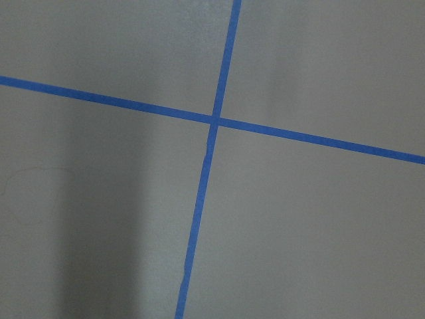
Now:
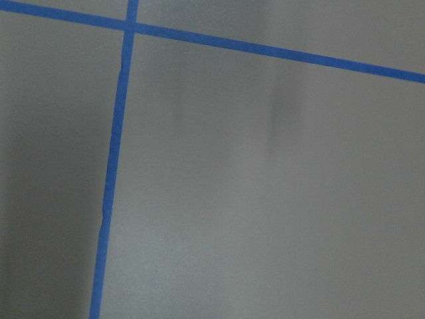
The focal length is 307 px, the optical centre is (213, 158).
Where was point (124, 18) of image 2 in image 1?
[211, 114]
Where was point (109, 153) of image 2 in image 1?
[193, 222]
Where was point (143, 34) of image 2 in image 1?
[225, 127]
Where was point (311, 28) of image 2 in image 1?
[362, 123]
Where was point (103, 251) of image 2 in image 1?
[183, 301]
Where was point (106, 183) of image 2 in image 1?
[189, 246]
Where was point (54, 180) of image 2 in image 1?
[148, 242]
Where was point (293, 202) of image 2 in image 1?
[340, 267]
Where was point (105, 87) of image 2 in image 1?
[193, 169]
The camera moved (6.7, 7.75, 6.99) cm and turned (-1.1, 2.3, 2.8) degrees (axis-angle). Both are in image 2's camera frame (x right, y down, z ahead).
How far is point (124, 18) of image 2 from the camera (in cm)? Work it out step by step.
In image 1: (211, 114)
Lens distortion: small
Without the rotation = (211, 114) rotated by (1.1, -2.3, -2.8) degrees = (196, 108)
Shift in y = 108 - 18 = 90 px
Pixels from centre = 108 - 158 = -50 px
Depth = (focal length * move down - pixels from centre * move ahead) / shift = (307 * 7.75 - (-50) * 6.99) / 90 = (2379.25 - (-349.5)) / 90 = 2728.75 / 90 = 30.3 cm
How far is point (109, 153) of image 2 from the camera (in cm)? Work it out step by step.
In image 1: (193, 222)
Lens distortion: small
Without the rotation = (193, 222) rotated by (1.1, -2.3, -2.8) degrees = (184, 217)
Shift in x = 184 - 109 = 75 px
Pixels from centre = 184 - 213 = -29 px
Depth = (focal length * move right - pixels from centre * move ahead) / shift = (307 * 6.7 - (-29) * 6.99) / 75 = (2056.9 - (-202.71)) / 75 = 2259.61 / 75 = 30.1 cm
